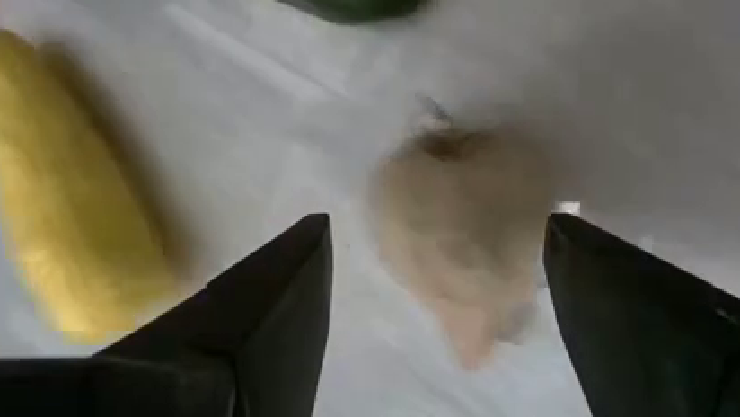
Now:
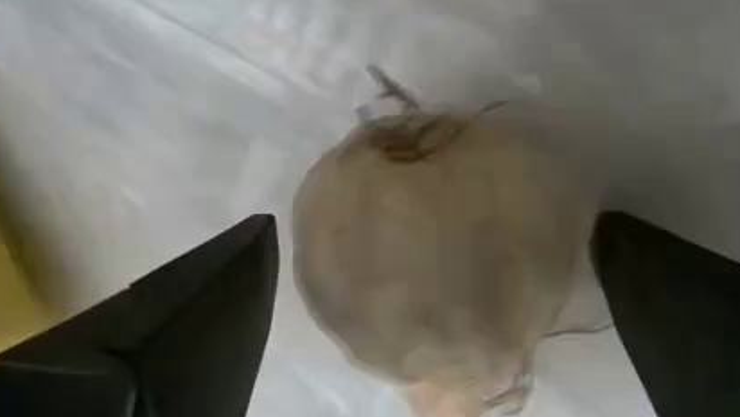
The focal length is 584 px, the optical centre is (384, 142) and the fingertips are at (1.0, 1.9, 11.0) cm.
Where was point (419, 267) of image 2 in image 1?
[455, 233]
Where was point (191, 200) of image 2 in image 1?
[288, 186]
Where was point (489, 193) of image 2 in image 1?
[504, 185]
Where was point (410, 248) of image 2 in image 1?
[449, 220]
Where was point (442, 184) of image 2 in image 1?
[473, 175]
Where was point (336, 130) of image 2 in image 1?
[395, 138]
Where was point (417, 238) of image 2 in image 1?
[454, 210]
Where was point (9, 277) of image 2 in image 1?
[149, 243]
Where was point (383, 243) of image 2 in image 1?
[431, 216]
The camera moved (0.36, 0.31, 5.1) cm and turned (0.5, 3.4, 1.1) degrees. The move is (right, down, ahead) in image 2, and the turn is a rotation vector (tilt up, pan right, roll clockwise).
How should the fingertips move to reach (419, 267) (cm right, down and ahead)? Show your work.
In image 1: (455, 233)
Lens distortion: small
With the camera's turn undone = (455, 233) rotated by (-0.5, -3.4, -1.1) degrees = (422, 237)
Parallax in y = 237 − 267 = -30 px
Pixels from centre = 237 − 142 = 95 px
Depth = (focal length × move down − pixels from centre × move ahead) ÷ parallax = (584 × 0.31 − 95 × 5.1) ÷ (-30) = (181.04 − 484.5) ÷ (-30) = -303.46 ÷ (-30) = 10.1 cm
Right of the camera = (x − centre x) × depth ÷ focal length = (419 − 384) × 10.1 ÷ 584 = 0.6 cm
Down from the camera = (y − centre y) × depth ÷ focal length = (267 − 142) × 10.1 ÷ 584 = 2.2 cm
Offset = (right, down, depth) − fingertips = (0.6, 2.2, 10.1) − (1.0, 1.9, 11.0) = (-0.4, 0.3, -0.9) cm
Is that point where the fingertips would close? yes
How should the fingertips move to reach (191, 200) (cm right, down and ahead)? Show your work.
In image 1: (288, 186)
Lens distortion: small
With the camera's turn undone = (288, 186) rotated by (-0.5, -3.4, -1.1) degrees = (253, 194)
Parallax in x = 253 − 191 = 62 px
Pixels from centre = 253 − 384 = -131 px
Depth = (focal length × move right − pixels from centre × move ahead) ÷ parallax = (584 × 0.36 − (-131) × 5.1) ÷ 62 = (210.24 − (-668.1)) ÷ 62 = 878.34 ÷ 62 = 14.2 cm
Right of the camera = (x − centre x) × depth ÷ focal length = (191 − 384) × 14.2 ÷ 584 = -4.7 cm
Down from the camera = (y − centre y) × depth ÷ focal length = (200 − 142) × 14.2 ÷ 584 = 1.4 cm
Offset = (right, down, depth) − fingertips = (-4.7, 1.4, 14.2) − (1.0, 1.9, 11.0) = (-5.7, -0.5, 3.2) cm
Is that point where the fingertips would close? no
